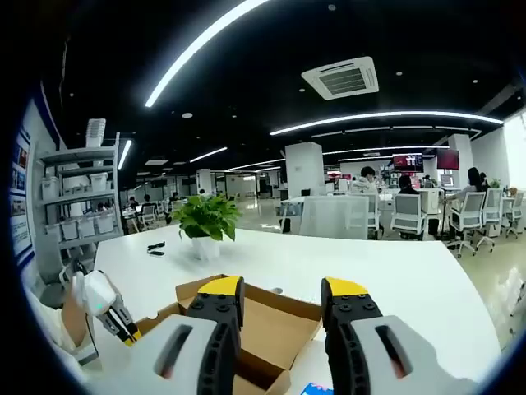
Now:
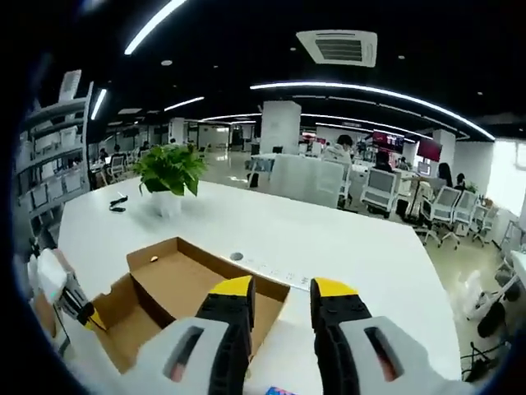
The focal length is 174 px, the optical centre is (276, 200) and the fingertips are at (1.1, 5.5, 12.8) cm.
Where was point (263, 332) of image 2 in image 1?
[298, 347]
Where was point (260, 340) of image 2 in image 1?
[296, 353]
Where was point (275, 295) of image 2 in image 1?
[309, 314]
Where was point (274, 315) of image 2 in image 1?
[310, 333]
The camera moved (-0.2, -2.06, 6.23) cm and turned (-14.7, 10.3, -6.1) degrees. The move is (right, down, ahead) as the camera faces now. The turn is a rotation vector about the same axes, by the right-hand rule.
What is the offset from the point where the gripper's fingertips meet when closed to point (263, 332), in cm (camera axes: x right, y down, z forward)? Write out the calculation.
Match in image 1: (298, 347)
Lens distortion: too large to triangulate
Estimated depth ≈ 20.9 cm
Right of the camera ≈ -2.0 cm
Down from the camera ≈ 20.4 cm
From the fingertips = (right, down, depth) − fingertips = (-2.0, 20.4, 20.9) − (1.1, 5.5, 12.8) = (-3.1, 14.9, 8.1) cm
Is that point where the fingertips would close? no
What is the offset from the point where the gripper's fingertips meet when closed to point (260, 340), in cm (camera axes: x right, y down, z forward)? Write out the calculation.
Match in image 1: (296, 353)
Lens distortion: too large to triangulate
Estimated depth ≈ 19.4 cm
Right of the camera ≈ -2.3 cm
Down from the camera ≈ 20.7 cm
From the fingertips = (right, down, depth) − fingertips = (-2.3, 20.7, 19.4) − (1.1, 5.5, 12.8) = (-3.4, 15.2, 6.6) cm
Is that point where the fingertips would close? no
